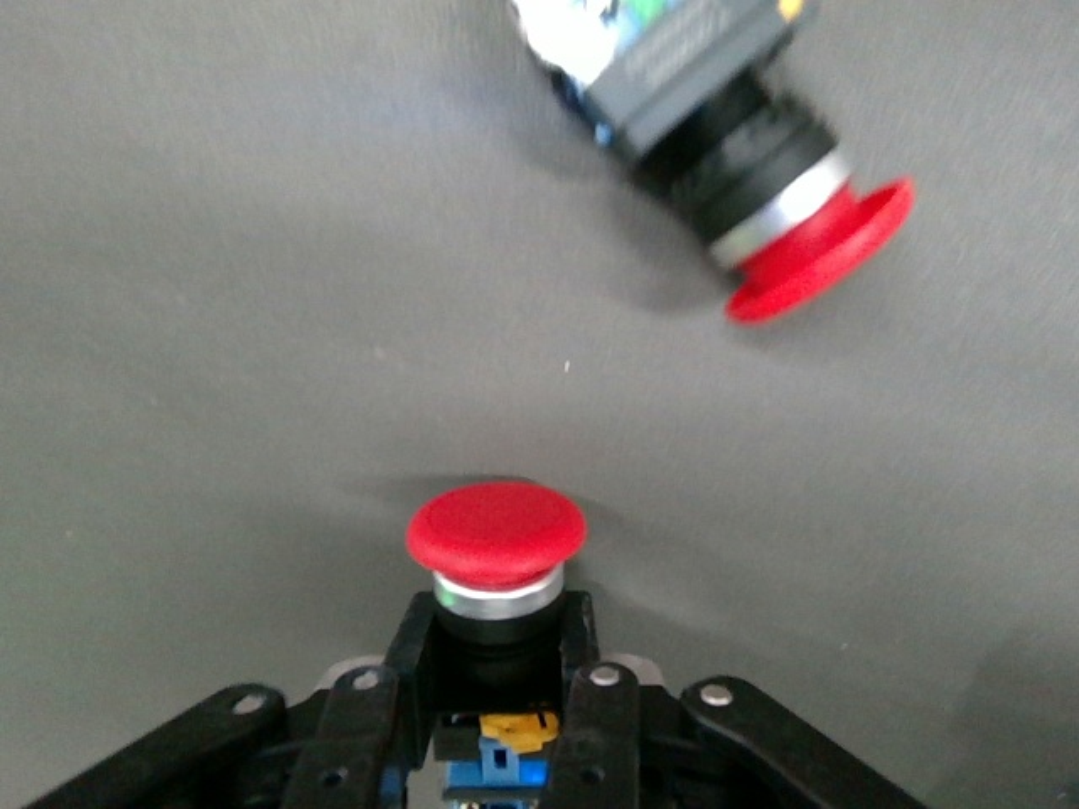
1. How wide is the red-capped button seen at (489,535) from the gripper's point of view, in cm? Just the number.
3.8
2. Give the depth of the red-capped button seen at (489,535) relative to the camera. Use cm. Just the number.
13.7
